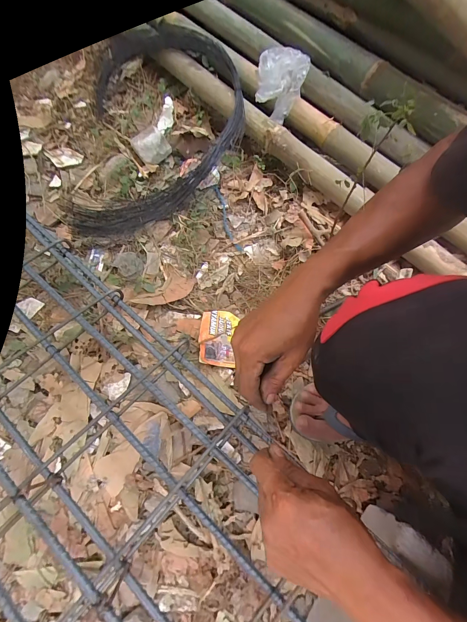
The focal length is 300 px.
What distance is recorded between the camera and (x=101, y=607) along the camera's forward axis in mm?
296

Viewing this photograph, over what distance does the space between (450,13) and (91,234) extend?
782mm

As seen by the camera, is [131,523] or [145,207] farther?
[145,207]

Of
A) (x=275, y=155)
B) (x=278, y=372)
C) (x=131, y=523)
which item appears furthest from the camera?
(x=275, y=155)

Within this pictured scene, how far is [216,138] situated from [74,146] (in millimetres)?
362

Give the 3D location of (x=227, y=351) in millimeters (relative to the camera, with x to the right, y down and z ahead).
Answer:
(-12, 79, 593)

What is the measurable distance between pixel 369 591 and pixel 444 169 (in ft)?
1.209

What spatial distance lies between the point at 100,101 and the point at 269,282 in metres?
0.672

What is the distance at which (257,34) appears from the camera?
2.471ft

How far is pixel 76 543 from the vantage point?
0.464 meters

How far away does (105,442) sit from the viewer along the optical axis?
522mm

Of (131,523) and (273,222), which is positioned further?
(273,222)

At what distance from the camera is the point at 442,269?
587 mm

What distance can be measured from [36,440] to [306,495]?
481 millimetres

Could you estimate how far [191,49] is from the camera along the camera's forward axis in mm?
792

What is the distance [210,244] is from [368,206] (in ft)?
1.311

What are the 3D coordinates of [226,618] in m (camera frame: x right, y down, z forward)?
(-0.010, 0.447, 0.440)

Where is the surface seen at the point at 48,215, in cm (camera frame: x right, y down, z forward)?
(-41.7, -21.6, 68.1)

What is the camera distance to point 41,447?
1.700 feet

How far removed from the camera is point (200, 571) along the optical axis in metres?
0.457

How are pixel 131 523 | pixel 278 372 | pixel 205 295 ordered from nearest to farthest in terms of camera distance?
pixel 278 372 → pixel 131 523 → pixel 205 295

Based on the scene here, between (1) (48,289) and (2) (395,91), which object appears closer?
(1) (48,289)

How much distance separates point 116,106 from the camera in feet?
2.663
